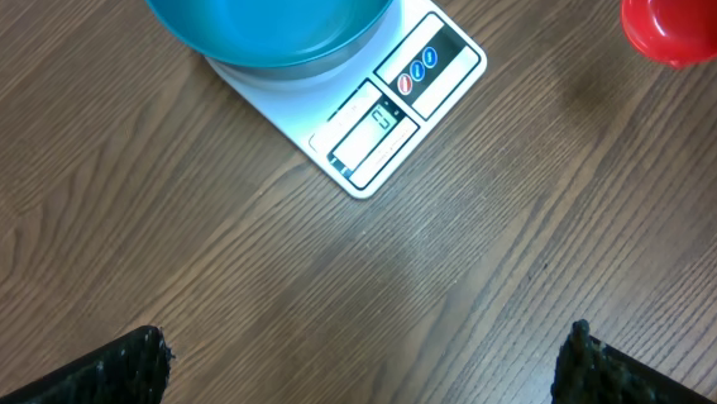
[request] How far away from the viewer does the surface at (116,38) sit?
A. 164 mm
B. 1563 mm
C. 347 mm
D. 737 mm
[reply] C.
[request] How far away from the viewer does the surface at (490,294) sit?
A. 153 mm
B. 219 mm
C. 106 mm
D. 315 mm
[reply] D.
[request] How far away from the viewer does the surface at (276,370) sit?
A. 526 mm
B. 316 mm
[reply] B.
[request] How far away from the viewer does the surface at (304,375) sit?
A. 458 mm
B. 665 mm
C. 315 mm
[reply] C.
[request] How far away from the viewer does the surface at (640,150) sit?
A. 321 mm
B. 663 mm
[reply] A.
